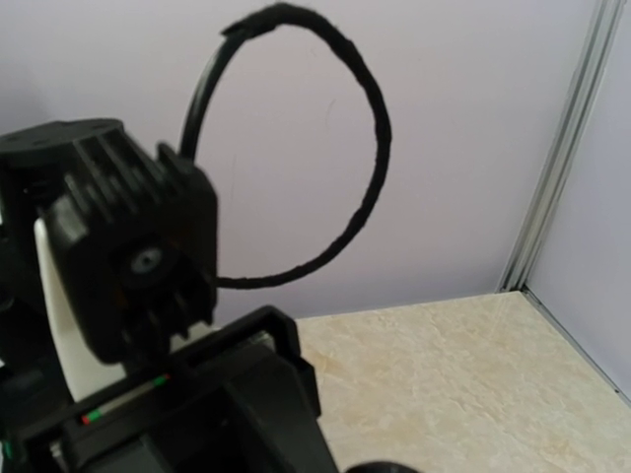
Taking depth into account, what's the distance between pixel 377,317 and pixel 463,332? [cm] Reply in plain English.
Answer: The segment joining pixel 377,317 and pixel 463,332 has a length of 13.5cm.
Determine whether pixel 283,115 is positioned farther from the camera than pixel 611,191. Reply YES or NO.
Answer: NO
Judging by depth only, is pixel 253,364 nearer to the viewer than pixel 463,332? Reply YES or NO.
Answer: YES
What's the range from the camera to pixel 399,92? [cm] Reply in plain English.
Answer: Relative to the camera, pixel 399,92 sits at a depth of 63.1cm.
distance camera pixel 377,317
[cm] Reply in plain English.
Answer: The distance from the camera to pixel 377,317 is 74.2cm.
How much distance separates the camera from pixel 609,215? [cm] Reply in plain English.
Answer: Relative to the camera, pixel 609,215 sits at a depth of 70.3cm.
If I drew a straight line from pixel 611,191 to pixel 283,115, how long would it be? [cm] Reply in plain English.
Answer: distance from pixel 611,191 to pixel 283,115 is roughly 50.7cm
